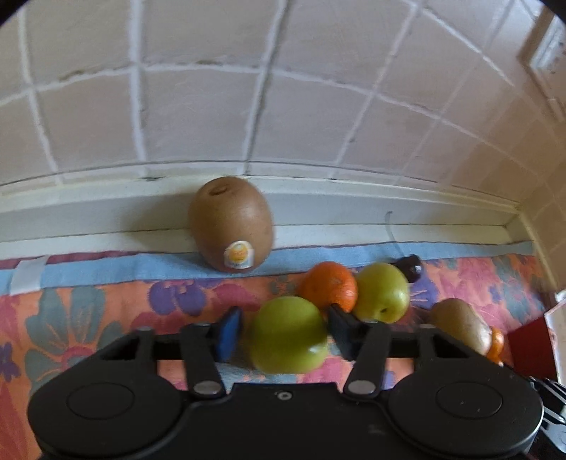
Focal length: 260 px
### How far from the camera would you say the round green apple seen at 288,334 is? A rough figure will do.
Approx. 0.14 m.

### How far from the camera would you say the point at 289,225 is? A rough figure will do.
Approx. 0.24 m.

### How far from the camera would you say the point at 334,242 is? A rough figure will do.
Approx. 0.24 m.

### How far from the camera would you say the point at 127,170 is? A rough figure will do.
Approx. 0.16 m.

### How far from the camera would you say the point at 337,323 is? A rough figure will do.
Approx. 0.13 m.

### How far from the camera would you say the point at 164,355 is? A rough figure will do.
Approx. 0.09 m.

